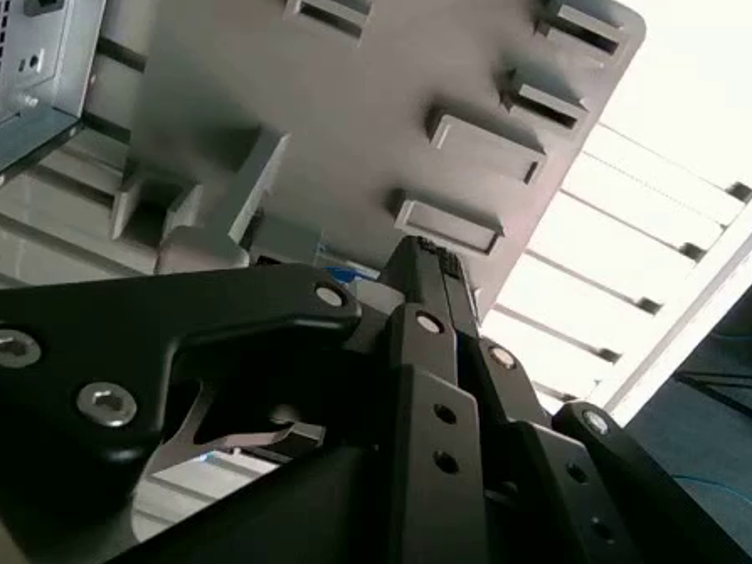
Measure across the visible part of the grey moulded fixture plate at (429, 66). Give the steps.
Physical size ≈ 21.6 cm
Opposite edges: (159, 0), (576, 154)
Size in pixels = √((576 − 159)² + (154 − 0)²) = 445 px
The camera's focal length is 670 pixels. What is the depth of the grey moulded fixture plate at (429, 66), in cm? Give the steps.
Depth = focal length × physical size ÷ size in pixels = 670 × 21.6 ÷ 445 = 32.5 cm
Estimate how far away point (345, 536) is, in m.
0.076
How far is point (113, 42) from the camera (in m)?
0.324
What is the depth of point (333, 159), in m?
0.344
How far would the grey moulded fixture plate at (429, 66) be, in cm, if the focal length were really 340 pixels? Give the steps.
Depth = focal length × physical size ÷ size in pixels = 340 × 21.6 ÷ 445 = 16.5 cm
